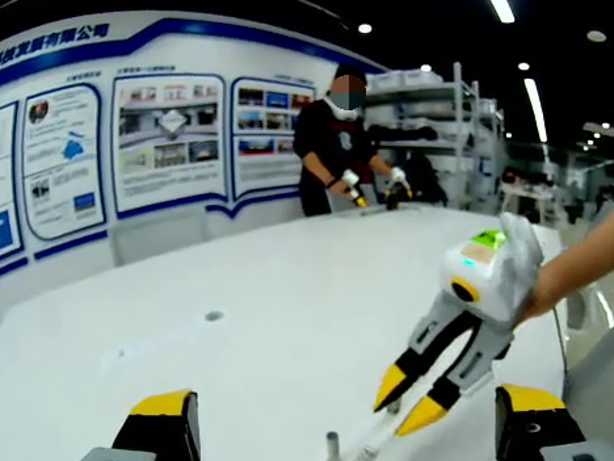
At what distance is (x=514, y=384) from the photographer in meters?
0.264

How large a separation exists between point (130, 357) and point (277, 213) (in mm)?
2367

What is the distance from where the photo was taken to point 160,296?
622 millimetres

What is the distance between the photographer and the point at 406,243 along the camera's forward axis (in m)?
0.938

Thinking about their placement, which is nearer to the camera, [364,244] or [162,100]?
[364,244]

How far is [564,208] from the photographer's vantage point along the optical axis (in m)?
3.375

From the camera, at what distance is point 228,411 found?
288 millimetres

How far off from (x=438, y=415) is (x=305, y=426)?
16.6cm

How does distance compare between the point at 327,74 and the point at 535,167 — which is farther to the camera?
the point at 535,167

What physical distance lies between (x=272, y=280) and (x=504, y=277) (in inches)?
23.02

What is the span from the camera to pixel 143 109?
170.1 cm

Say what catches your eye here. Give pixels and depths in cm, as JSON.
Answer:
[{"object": "pin", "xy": [332, 448], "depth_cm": 19.6}, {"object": "person", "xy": [341, 138], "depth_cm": 156.9}]

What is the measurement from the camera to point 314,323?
48.6cm

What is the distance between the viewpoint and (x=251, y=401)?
1.010ft

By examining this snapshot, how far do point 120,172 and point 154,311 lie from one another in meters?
1.662

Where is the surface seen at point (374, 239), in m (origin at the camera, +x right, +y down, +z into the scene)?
(0.247, 0.032, 0.998)

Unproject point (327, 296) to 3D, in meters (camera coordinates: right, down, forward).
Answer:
(0.043, 0.142, 0.589)

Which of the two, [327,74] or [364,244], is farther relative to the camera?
[327,74]
